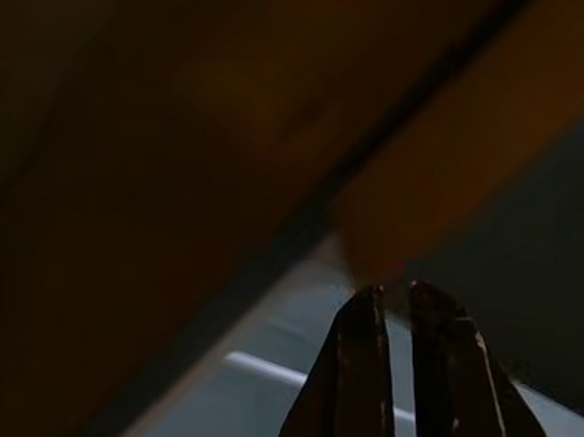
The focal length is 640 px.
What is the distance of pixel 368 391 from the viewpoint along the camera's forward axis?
0.077 meters

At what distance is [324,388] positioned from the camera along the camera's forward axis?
0.263ft

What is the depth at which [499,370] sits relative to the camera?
8.0cm

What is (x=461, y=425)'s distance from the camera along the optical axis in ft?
0.237

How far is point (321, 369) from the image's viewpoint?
0.083 meters
